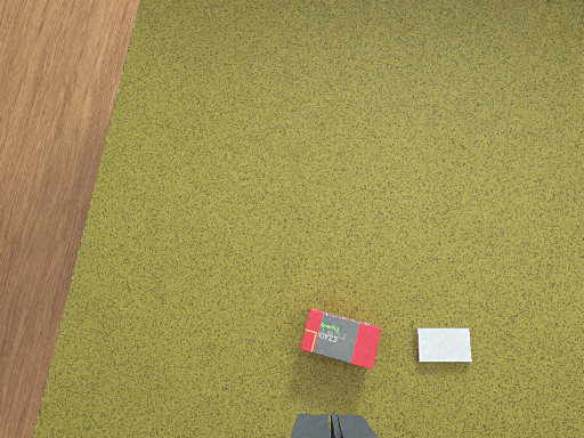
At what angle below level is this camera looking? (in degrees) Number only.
79
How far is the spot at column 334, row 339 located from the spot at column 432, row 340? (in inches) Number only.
4
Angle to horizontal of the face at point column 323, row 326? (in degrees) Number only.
0
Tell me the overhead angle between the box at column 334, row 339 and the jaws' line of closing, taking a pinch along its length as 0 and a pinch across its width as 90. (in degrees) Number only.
14
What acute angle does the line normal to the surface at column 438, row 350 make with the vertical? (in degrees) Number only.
0
